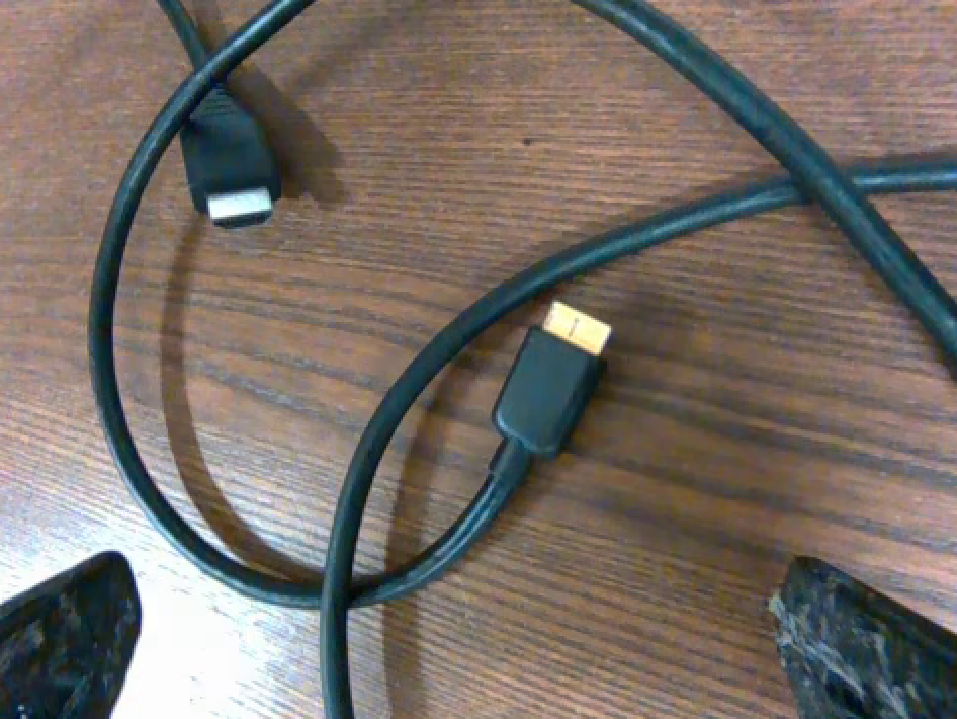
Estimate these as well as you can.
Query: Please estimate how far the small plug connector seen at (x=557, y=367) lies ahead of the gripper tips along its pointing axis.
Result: Counting only the direction the gripper points, the small plug connector seen at (x=557, y=367) is ahead of the jaw tips by 39 mm.
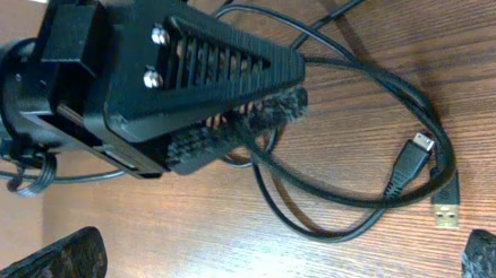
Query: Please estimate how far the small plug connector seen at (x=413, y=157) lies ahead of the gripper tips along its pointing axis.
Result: Counting only the direction the gripper points, the small plug connector seen at (x=413, y=157) is ahead of the jaw tips by 116 mm.
